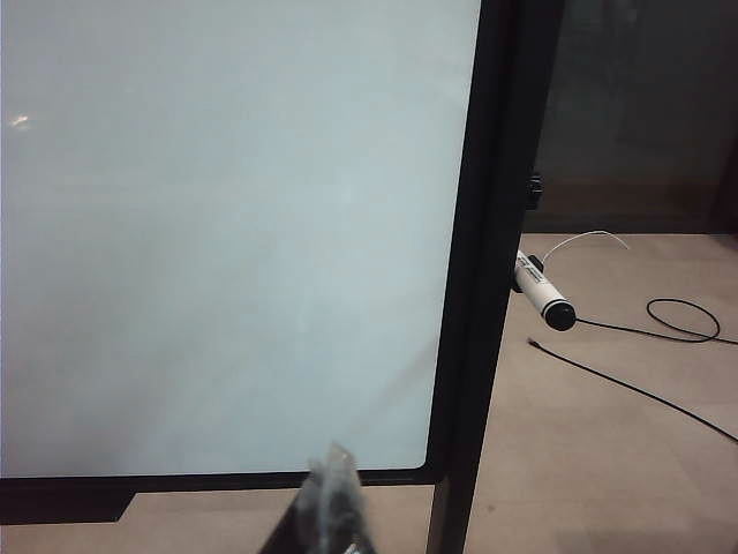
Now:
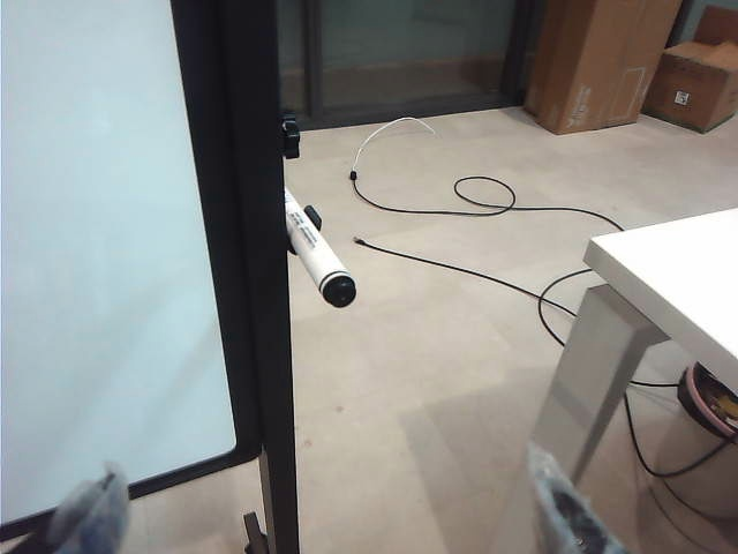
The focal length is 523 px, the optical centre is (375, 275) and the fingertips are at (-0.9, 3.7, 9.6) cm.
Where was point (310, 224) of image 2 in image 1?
[534, 267]
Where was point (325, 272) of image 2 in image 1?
[549, 299]
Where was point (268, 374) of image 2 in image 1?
[468, 398]
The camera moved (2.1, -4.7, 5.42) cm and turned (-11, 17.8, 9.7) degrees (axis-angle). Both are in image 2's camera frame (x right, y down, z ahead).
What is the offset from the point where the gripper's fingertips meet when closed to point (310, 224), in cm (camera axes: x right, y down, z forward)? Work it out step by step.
Match in image 1: (534, 267)
Lens distortion: small
Corrected for the turn = (534, 267) rotated by (11, -17.8, -9.7) degrees = (357, 154)
Parallax in y = 154 − 224 = -70 px
Pixels from centre = 154 − 275 = -121 px
Depth = (focal length × move down − pixels from centre × move ahead) ÷ parallax = (523 × (-4.7) − (-121) × 5.42) ÷ (-70) = (-2458.1 − (-655.82)) ÷ (-70) = -1802.28 ÷ (-70) = 25.7 cm
Right of the camera = (x − centre x) × depth ÷ focal length = (310 − 375) × 25.7 ÷ 523 = -3.2 cm
Down from the camera = (y − centre y) × depth ÷ focal length = (224 − 275) × 25.7 ÷ 523 = -2.5 cm
From the fingertips = (right, down, depth) − fingertips = (-3.2, -2.5, 25.7) − (-0.9, 3.7, 9.6) = (-2.3, -6.2, 16.1) cm
If I closed now, would that point be between the fingertips? no
